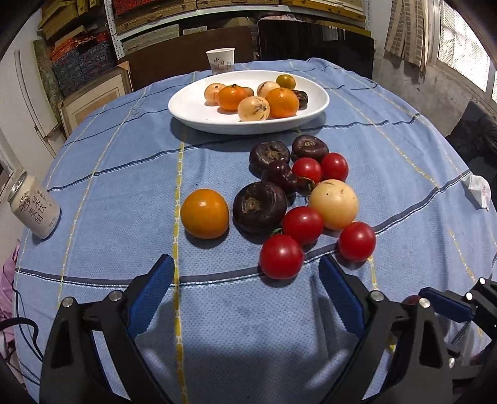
To place the white plate at pixel x=187, y=105 at the red tomato at pixel x=282, y=255, which direction across the image would it travel, left or right? Answer: right
To get to the red tomato at pixel x=282, y=255, what vertical direction in the photo does the white plate at pixel x=187, y=105 need to move in? Answer: down
Against the paper cup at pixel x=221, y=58 as a reference, what is the depth of the red tomato at pixel x=282, y=255 relative to the camera? Answer farther or closer. Answer: closer
